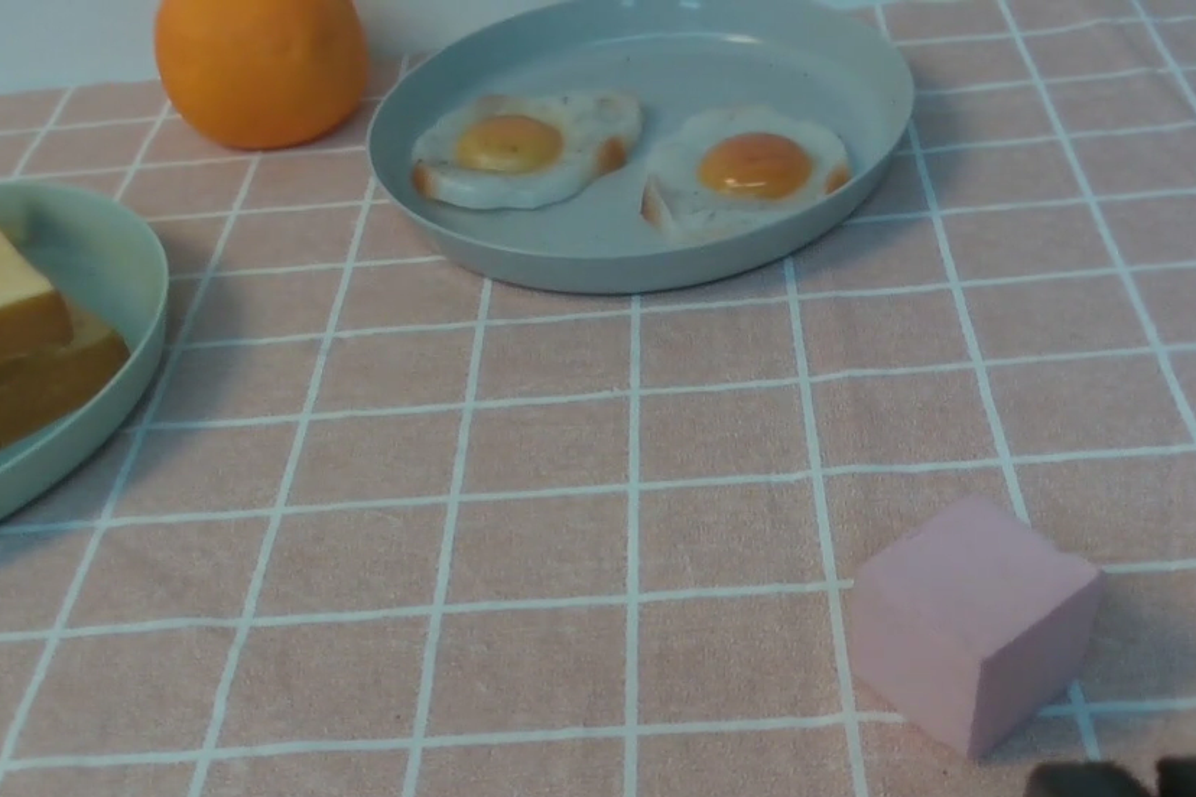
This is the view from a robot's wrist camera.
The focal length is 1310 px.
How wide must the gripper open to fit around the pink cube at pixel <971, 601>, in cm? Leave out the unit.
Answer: 5
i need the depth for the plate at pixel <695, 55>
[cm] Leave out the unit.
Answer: 49
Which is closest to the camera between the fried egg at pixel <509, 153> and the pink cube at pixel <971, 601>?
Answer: pink cube
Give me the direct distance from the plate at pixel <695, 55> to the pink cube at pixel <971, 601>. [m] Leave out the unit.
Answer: 0.31
